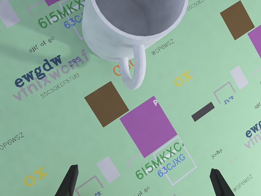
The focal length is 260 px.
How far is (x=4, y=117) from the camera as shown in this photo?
28.2 centimetres

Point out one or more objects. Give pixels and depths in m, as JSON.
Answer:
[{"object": "mug", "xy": [130, 22], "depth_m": 0.312}]

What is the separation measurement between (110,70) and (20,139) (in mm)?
128

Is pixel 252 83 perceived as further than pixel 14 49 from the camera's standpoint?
Yes

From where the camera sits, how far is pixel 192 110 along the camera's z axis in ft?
1.09

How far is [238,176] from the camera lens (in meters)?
0.35

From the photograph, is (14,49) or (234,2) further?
(234,2)

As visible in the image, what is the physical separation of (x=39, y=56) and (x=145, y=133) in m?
0.15

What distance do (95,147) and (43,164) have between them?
61mm

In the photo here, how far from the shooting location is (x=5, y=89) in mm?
282

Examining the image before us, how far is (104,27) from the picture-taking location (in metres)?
0.20

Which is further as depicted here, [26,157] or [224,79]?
[224,79]

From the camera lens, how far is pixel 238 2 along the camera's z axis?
0.35 meters

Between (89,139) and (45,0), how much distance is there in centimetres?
16.7

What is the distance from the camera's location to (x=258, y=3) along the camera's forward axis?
358mm

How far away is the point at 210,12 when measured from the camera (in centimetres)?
34.1

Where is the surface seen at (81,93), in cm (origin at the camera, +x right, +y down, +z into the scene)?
(-5.7, -0.5, 30.1)

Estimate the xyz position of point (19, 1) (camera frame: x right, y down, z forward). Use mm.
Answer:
(-124, -107, 287)
